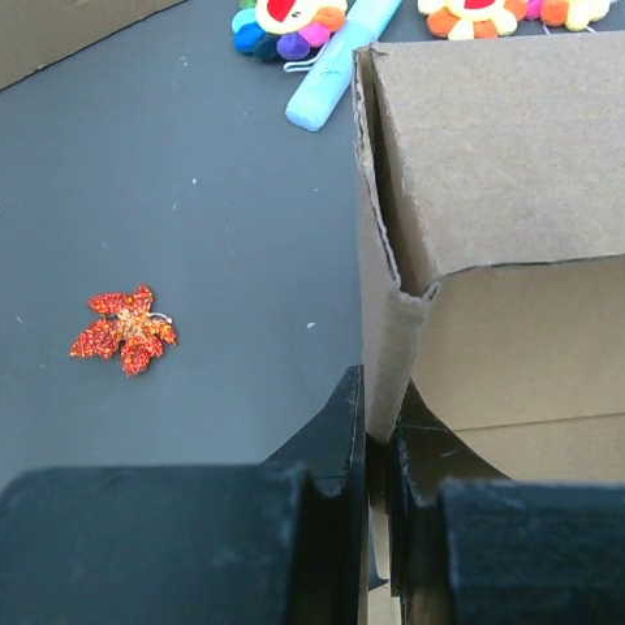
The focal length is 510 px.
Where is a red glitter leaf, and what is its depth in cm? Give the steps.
Location: (128, 322)
Edges: (102, 318), (174, 344)
Size in the image = sqrt((174 - 102)**2 + (344 - 318)**2) = 77 px
Actual size ~ 3.9 cm
Distance = focal length * actual size / size in the image = 510 * 3.9 / 77 = 25.8 cm
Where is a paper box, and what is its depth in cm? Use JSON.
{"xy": [573, 194], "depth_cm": 8.0}
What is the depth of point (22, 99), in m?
0.292
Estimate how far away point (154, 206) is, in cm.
27.3
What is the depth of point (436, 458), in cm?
8.2
